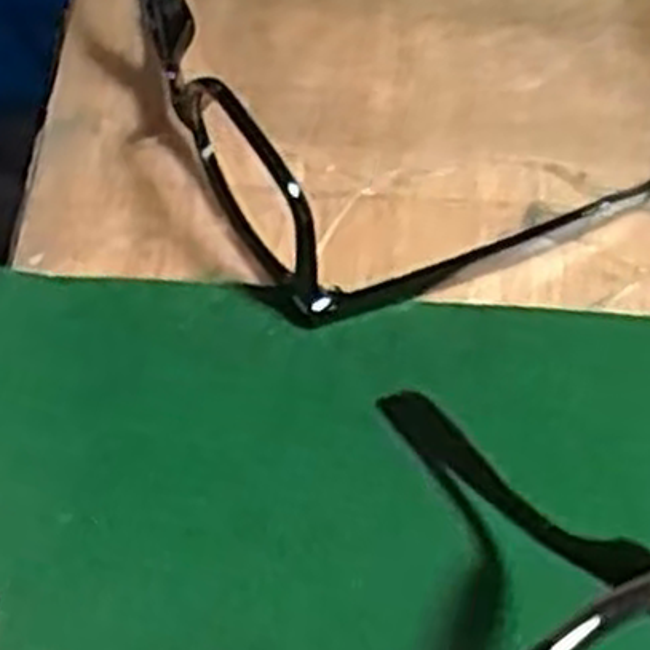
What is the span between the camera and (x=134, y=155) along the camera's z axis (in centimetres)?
33.0

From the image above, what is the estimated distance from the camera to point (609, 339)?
0.999 feet

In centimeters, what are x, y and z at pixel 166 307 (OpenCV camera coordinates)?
(-3.9, -0.5, 31.0)

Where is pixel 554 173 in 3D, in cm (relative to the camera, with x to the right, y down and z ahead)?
(6.1, -4.0, 32.2)

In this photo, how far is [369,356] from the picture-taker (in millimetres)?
305

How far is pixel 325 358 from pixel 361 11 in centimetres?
10.7

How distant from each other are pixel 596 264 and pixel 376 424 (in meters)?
0.07

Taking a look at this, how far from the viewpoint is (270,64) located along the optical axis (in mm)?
339

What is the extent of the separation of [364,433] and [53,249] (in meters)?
0.09

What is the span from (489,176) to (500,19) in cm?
5.2

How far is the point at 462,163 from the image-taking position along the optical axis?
0.32 meters

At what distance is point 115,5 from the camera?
34.8 centimetres

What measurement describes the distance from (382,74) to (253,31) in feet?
0.13

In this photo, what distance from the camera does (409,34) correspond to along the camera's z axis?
34.2 cm

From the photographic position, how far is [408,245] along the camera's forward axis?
32.2cm

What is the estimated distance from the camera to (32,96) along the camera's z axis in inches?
32.35

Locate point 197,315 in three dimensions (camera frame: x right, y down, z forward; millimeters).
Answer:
(-32, -3, 309)
